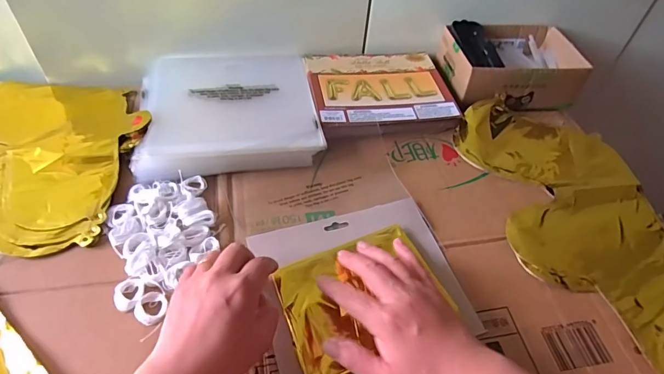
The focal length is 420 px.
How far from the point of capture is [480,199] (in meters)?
0.511

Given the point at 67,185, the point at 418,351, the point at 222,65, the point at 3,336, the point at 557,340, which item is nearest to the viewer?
the point at 418,351

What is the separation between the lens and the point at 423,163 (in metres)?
0.551

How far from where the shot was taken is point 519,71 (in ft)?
1.917

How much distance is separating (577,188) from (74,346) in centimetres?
56.0

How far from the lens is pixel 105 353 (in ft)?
1.183

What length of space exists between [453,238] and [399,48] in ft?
1.289

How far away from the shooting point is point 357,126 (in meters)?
0.537

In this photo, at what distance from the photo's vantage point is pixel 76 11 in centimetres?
56.1

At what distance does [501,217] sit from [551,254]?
64 mm

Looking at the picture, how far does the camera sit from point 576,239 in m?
0.478

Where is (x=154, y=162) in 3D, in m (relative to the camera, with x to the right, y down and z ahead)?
(-0.201, -0.028, 0.481)

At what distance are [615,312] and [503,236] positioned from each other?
0.126 meters

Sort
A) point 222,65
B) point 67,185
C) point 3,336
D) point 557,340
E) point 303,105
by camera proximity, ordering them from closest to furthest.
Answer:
1. point 3,336
2. point 557,340
3. point 67,185
4. point 303,105
5. point 222,65

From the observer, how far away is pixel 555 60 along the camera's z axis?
2.180ft

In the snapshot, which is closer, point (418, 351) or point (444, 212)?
point (418, 351)

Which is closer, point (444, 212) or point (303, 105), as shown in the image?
point (444, 212)

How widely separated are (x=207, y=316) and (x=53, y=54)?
1.609 feet

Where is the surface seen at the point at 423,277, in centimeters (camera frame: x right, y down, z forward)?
(8.1, 8.1, 37.9)

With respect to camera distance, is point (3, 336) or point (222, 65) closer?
point (3, 336)

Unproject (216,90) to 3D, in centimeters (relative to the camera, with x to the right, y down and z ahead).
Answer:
(-15.8, -13.2, 57.8)

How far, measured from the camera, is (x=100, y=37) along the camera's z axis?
58.8 centimetres

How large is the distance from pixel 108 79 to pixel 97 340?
1.319 feet
